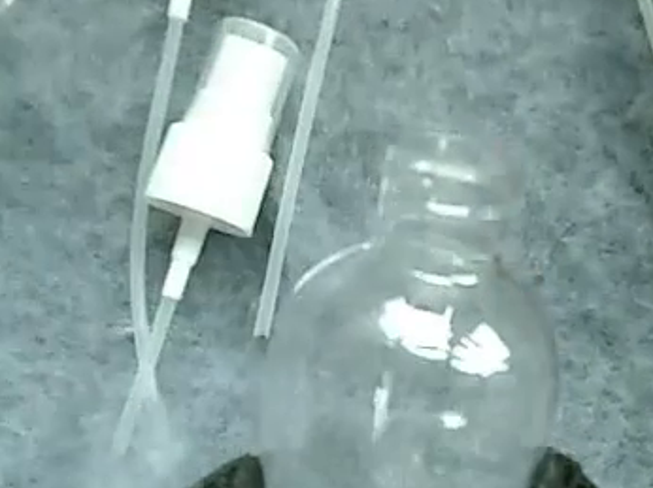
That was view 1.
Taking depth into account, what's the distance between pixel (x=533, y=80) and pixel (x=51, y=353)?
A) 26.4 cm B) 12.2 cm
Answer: B
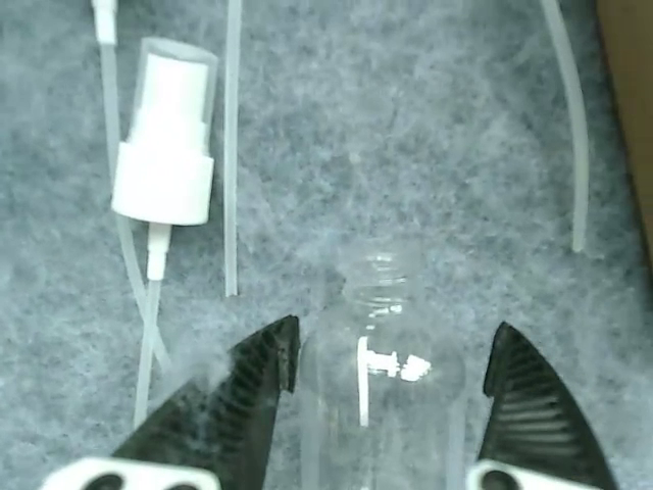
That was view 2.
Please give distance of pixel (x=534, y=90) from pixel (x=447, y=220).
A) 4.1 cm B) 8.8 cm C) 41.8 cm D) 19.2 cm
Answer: A
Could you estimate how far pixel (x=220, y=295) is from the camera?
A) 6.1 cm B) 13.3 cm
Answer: B
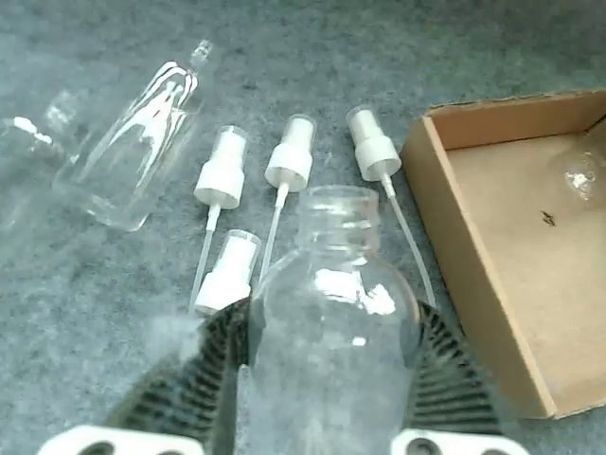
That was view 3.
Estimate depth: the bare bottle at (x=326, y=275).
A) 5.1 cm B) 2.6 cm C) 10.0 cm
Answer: C
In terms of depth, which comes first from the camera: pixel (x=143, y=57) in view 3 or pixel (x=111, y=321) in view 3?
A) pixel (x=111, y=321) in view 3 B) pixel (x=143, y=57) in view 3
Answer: A
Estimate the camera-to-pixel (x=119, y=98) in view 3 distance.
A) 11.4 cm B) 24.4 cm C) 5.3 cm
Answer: B
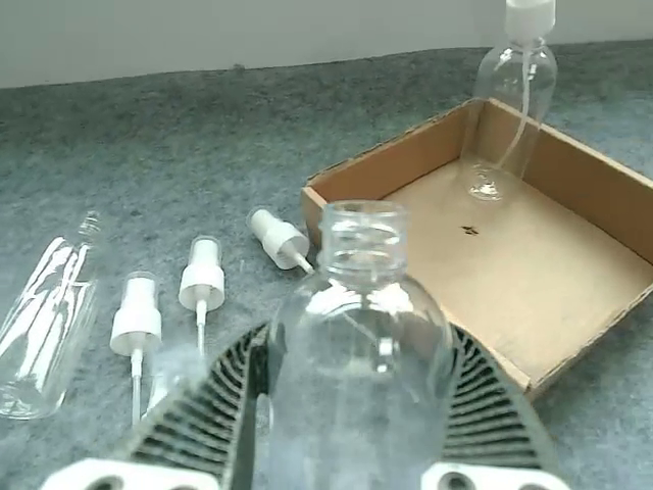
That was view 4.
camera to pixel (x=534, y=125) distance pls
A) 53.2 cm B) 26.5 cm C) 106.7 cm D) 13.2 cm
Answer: B
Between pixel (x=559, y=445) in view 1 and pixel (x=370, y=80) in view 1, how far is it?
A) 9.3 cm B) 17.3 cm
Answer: A
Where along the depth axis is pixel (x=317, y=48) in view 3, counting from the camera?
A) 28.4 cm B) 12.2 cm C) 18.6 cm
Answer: A
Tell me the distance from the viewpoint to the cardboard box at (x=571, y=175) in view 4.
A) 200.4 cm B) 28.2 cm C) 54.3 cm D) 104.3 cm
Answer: B
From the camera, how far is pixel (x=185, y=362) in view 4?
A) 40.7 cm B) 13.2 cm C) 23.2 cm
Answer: C
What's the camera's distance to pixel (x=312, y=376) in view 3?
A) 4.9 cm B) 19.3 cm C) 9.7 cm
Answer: C
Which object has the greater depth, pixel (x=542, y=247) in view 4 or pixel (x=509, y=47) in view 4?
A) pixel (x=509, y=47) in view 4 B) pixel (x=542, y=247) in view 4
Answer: B
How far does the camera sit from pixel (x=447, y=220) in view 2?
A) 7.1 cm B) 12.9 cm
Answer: B
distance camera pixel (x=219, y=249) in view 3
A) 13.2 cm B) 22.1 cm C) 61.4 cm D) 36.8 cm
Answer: B
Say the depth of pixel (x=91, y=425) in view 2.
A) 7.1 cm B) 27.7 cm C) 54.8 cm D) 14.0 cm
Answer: D
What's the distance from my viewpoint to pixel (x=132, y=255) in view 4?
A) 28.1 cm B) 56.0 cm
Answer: A
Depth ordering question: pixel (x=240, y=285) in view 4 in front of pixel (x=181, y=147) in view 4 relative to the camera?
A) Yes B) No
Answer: A
